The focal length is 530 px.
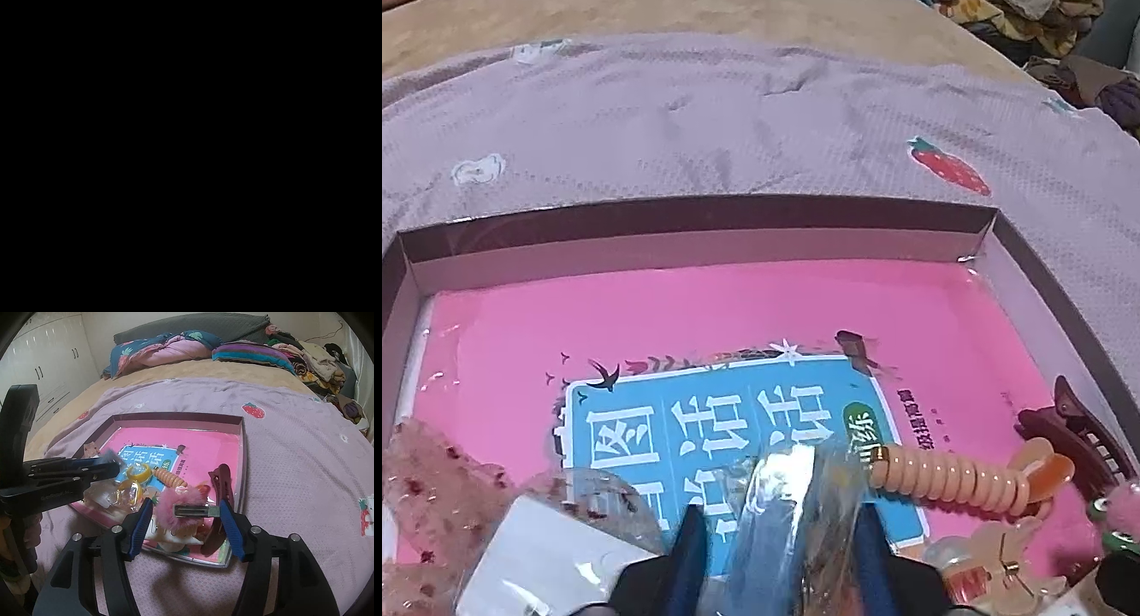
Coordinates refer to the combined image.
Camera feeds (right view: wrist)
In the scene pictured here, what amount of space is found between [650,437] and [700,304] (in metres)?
0.071

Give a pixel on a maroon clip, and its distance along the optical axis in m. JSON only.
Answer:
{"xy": [1079, 424], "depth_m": 0.180}

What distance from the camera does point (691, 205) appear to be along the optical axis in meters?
0.230

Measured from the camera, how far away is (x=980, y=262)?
0.277m

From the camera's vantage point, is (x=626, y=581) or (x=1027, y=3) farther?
(x=1027, y=3)

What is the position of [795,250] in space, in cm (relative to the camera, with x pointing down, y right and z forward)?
(-2.8, 1.6, 25.4)

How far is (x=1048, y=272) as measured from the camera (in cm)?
23.3

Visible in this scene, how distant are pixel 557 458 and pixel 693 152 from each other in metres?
0.206

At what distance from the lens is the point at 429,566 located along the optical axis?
0.110 meters

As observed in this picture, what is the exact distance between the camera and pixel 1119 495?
0.395 ft

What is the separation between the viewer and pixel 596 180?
27.8 centimetres

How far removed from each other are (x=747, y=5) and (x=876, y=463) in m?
0.682

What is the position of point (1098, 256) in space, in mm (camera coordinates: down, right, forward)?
(-45, 230, 309)

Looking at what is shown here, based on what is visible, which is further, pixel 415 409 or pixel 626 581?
pixel 415 409

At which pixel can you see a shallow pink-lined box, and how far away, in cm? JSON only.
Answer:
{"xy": [693, 228], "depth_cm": 23.6}

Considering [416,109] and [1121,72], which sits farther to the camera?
[1121,72]

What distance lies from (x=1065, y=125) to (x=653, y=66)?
43.8 centimetres

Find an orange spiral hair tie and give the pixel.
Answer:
(950,480)

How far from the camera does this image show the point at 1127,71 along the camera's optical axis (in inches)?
50.25

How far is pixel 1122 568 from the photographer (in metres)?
0.101
